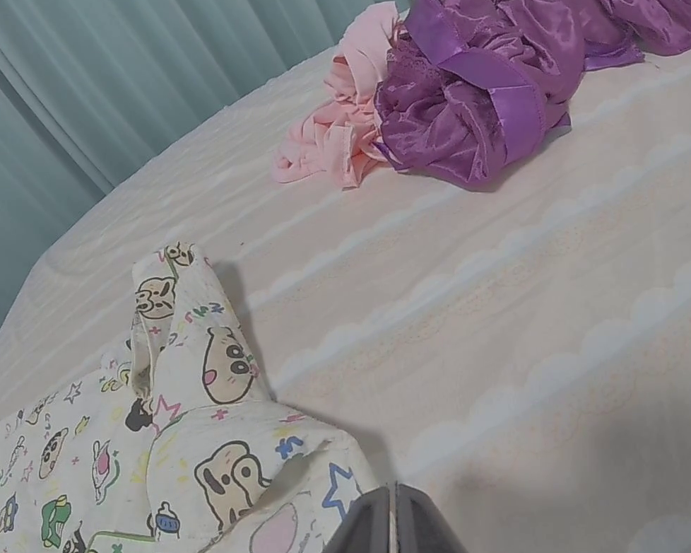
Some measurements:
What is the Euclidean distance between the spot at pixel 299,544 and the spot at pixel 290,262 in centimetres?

19.4cm

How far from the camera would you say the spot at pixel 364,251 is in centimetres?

24.7cm

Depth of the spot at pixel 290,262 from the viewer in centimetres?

27.9cm

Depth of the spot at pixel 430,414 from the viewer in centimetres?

15.1cm

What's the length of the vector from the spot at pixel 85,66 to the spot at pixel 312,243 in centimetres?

141.5cm

